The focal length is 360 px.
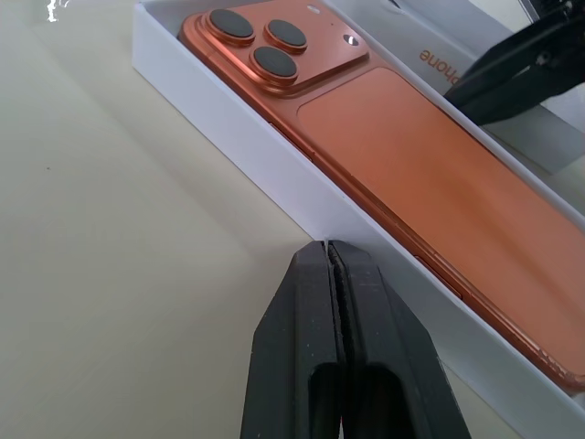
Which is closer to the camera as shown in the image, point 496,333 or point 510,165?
point 496,333

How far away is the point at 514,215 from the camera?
4.69 inches

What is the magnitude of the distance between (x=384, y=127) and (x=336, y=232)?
0.139 ft

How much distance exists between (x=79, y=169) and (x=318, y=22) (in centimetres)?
9.7

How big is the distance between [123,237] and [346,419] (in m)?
0.07

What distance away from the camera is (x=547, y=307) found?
0.10 metres

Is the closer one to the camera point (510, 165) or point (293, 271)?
point (293, 271)

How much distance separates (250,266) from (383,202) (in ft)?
0.13

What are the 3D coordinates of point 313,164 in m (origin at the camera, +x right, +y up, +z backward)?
(0.005, 0.015, -0.095)

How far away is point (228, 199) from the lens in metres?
0.10

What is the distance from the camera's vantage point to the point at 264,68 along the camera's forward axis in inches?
3.99

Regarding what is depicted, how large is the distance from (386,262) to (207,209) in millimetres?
50

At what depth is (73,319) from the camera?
0.08m

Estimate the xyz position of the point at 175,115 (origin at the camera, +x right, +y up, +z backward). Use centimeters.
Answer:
(-3.8, 3.4, -11.5)

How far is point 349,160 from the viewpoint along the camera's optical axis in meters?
0.10

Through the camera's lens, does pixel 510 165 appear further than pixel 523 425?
Yes

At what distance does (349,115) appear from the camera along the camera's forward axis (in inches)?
4.44

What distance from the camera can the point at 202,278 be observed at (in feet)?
0.30

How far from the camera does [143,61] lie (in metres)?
0.11

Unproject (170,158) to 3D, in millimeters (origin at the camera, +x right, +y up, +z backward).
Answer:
(-36, 19, -106)
